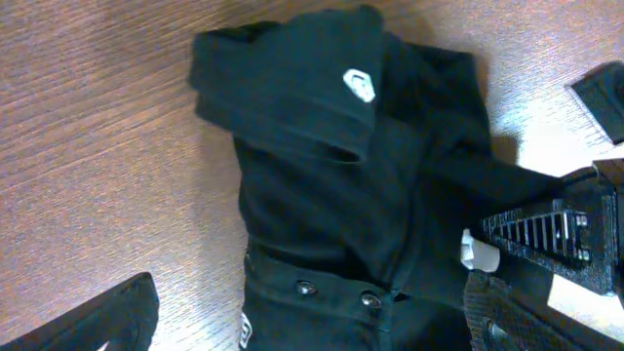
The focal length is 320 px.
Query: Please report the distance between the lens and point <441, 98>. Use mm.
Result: around 232 mm
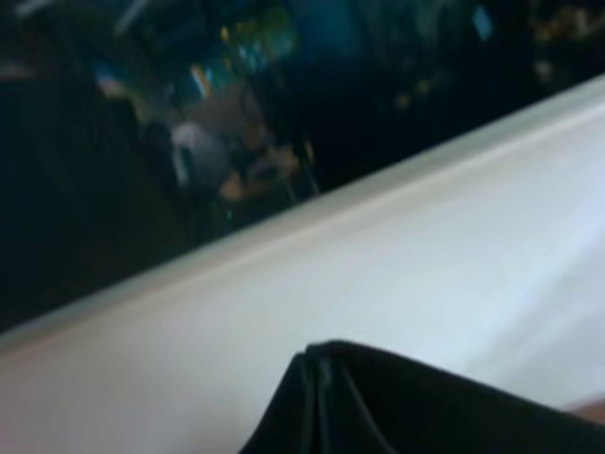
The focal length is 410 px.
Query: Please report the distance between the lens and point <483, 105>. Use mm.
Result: around 452 mm
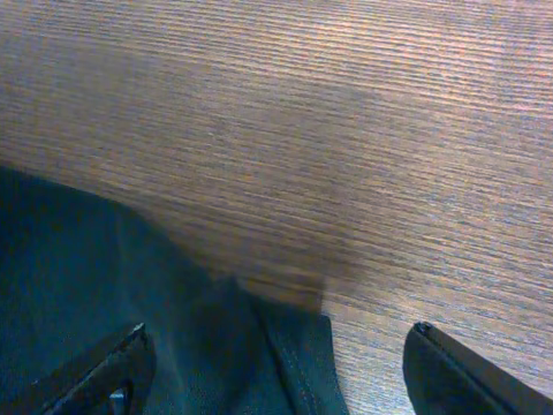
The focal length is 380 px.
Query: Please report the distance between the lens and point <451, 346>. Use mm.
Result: around 77 mm
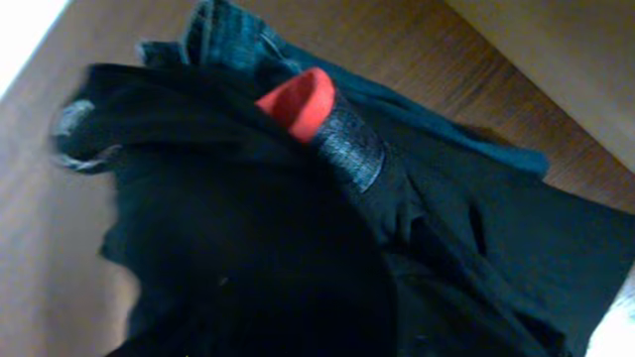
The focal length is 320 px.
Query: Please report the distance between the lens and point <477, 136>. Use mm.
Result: around 268 mm
